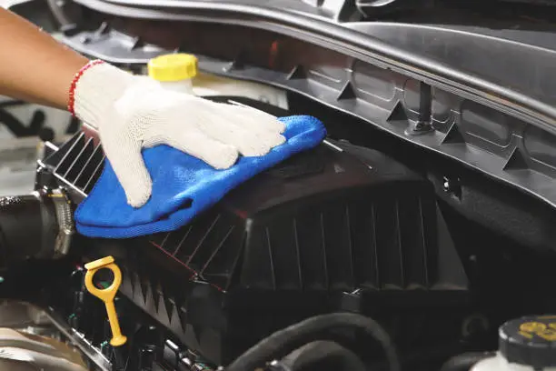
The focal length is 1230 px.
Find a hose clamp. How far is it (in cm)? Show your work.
Pixel: (63, 222)
Edges: (61, 189), (64, 255)
Size in the image = √((64 − 61)² + (255 − 189)²) = 66 px
Actual size ≈ 6.7 cm
Distance = focal length × actual size ÷ size in the image = 1230 × 6.7 ÷ 66 = 124.9 cm
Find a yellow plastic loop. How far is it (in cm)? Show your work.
Pixel: (107, 295)
Edges: (98, 259), (119, 345)
Size in the image = √((119 − 98)² + (345 − 259)²) = 89 px
Actual size ≈ 8.2 cm
Distance = focal length × actual size ÷ size in the image = 1230 × 8.2 ÷ 89 = 113.3 cm
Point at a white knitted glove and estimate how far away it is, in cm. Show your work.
Pixel: (164, 124)
Edges: (75, 109), (282, 142)
Size in the image = √((282 − 75)² + (142 − 109)²) = 210 px
Actual size ≈ 19.2 cm
Distance = focal length × actual size ÷ size in the image = 1230 × 19.2 ÷ 210 = 112.5 cm
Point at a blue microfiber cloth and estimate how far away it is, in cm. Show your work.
Pixel: (181, 186)
Edges: (77, 226), (324, 130)
Size in the image = √((324 − 77)² + (226 − 130)²) = 265 px
Actual size ≈ 23.8 cm
Distance = focal length × actual size ÷ size in the image = 1230 × 23.8 ÷ 265 = 110.5 cm
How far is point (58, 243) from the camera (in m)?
1.259
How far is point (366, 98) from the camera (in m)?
1.187
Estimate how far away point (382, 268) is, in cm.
106.8
